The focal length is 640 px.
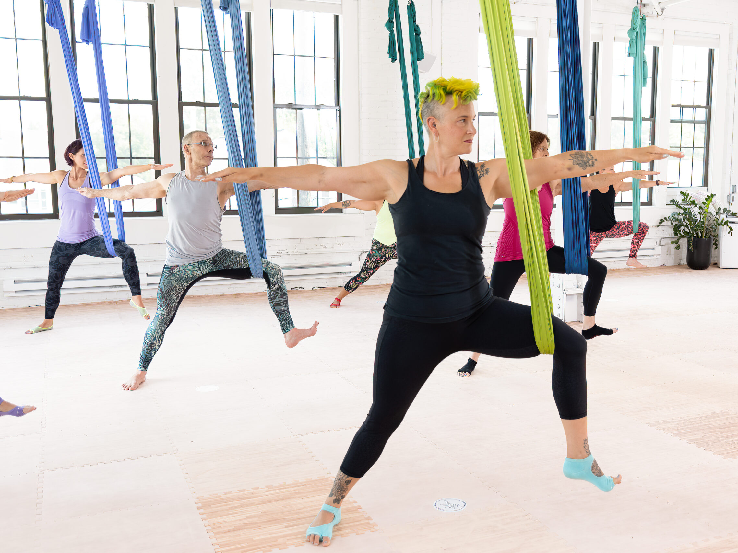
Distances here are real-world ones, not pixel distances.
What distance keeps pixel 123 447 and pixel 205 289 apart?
4445 mm

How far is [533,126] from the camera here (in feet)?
28.1

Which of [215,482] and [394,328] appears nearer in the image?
[394,328]

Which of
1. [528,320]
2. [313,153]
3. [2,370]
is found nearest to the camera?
[528,320]

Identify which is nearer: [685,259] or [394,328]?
[394,328]

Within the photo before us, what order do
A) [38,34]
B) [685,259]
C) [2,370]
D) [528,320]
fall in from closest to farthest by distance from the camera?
[528,320], [2,370], [38,34], [685,259]

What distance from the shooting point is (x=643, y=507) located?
7.43 ft

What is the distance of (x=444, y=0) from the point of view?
307 inches

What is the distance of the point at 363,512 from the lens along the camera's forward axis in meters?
2.27

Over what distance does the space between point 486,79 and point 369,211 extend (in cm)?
261

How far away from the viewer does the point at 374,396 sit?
2018 millimetres

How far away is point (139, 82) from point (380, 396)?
6127 mm

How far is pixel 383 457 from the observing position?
2.73 meters

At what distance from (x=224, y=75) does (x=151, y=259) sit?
435 cm

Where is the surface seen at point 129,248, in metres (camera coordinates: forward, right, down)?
(5.23, -1.96, -0.23)

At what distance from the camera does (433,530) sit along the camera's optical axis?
214 centimetres

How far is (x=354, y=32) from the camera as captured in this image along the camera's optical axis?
294 inches

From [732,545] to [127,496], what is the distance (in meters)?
2.10

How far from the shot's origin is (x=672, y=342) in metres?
4.80

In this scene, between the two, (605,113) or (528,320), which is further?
(605,113)

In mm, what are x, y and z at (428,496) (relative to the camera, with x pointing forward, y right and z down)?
(2377, 224, 823)

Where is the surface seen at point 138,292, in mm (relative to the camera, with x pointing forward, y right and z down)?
(5507, -1985, 137)

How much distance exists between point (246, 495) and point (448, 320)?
108 cm
